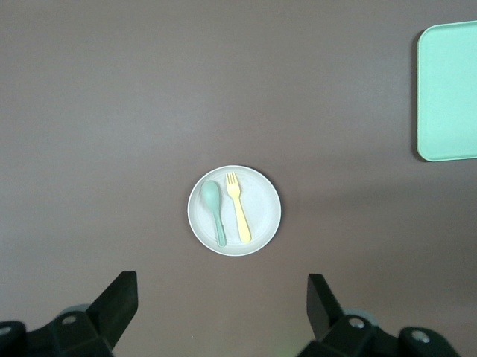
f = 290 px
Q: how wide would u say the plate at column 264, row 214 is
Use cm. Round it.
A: About 20 cm
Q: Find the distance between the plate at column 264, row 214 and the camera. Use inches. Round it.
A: About 25 in
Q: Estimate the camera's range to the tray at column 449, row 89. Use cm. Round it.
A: About 58 cm
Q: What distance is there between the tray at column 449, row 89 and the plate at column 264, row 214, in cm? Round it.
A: About 45 cm
